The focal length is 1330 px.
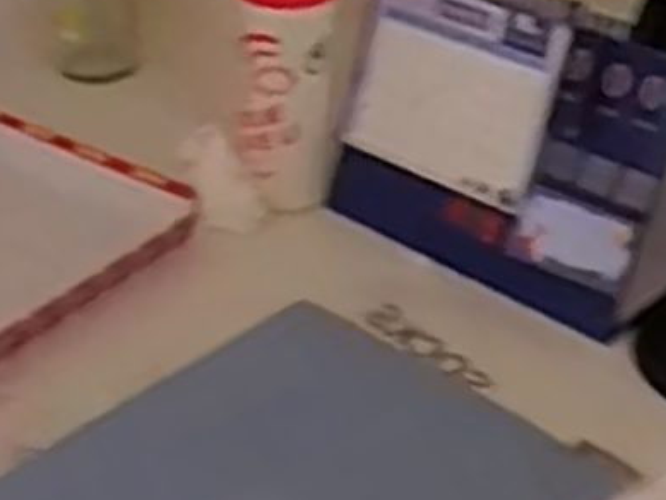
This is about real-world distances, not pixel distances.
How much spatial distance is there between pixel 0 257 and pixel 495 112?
328mm

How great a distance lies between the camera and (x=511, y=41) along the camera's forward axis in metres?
0.794

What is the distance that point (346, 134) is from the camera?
86.8cm

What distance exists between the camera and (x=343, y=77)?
85.2 centimetres

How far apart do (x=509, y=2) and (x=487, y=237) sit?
0.467 feet

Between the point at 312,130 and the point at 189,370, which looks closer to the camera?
the point at 189,370

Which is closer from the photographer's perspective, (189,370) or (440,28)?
(189,370)

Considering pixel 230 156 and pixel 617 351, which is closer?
pixel 617 351

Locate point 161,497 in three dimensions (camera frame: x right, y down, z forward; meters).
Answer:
(-0.091, 0.131, 0.699)

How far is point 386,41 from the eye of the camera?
33.03 inches

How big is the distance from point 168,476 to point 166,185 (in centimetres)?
24.0

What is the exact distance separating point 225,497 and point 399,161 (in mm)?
263

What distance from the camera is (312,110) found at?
33.90 inches

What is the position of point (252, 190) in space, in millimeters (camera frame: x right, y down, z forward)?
(-54, -40, 889)

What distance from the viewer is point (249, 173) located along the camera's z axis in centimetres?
88.3

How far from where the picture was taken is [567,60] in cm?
76.6

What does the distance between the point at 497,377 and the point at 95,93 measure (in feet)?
1.492

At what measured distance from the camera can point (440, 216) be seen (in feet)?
2.810

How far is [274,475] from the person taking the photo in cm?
70.9

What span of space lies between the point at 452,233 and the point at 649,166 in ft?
0.465

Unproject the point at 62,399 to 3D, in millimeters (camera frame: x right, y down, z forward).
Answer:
(-153, 85, 742)
